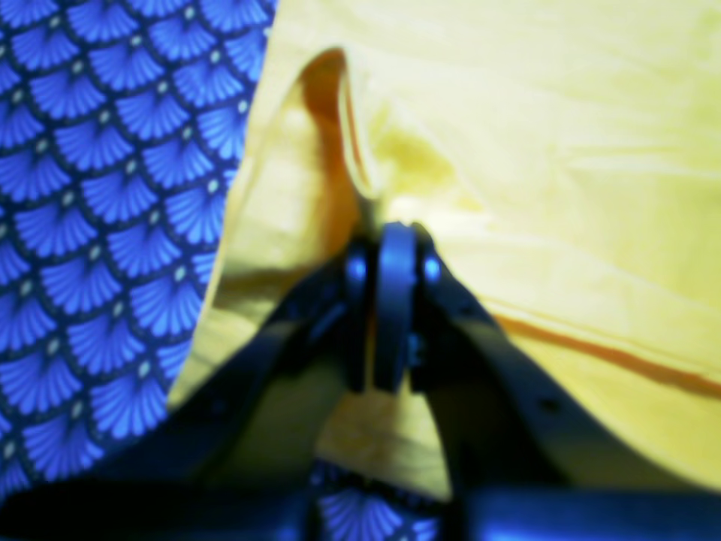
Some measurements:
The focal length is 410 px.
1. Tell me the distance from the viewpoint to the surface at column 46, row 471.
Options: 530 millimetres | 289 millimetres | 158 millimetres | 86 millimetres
158 millimetres
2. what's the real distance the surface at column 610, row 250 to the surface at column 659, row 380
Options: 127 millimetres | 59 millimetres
59 millimetres
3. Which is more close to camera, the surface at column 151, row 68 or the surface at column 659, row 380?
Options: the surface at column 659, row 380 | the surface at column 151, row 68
the surface at column 659, row 380
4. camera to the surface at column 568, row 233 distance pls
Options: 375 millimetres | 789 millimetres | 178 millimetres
178 millimetres
